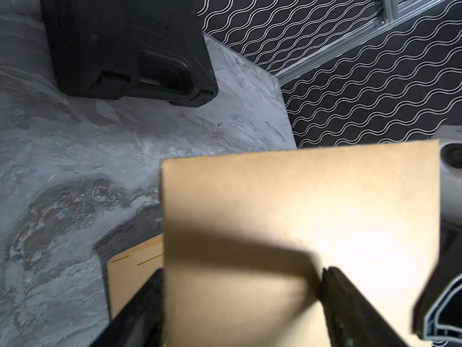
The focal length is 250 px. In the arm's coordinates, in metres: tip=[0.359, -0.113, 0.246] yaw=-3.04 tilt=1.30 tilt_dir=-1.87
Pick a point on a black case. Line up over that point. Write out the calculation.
Black case: pixel (124, 30)
Going straight down, the gripper lands at: (250, 282)
Gap right in the image: about -0.038 m
Gap up in the image: about 0.263 m
Image right, in the arm's axes = (cos(yaw), sin(yaw)) = (cos(-3.04), sin(-3.04)) = (-0.995, -0.101)
Image up, in the arm's axes = (-sin(yaw), cos(yaw)) = (0.101, -0.995)
Move = gap right * image right + gap up * image up = -0.038 * (-0.995, -0.101) + 0.263 * (0.101, -0.995) = (0.064, -0.258) m
Target = tip + move = (0.359, -0.113) + (0.064, -0.258) = (0.423, -0.371) m
Distance to move = sqrt(0.064^2 + (-0.258)^2) = 0.266 m
Already lined up (within 0.02 m)? 0.266 >= 0.02, so no
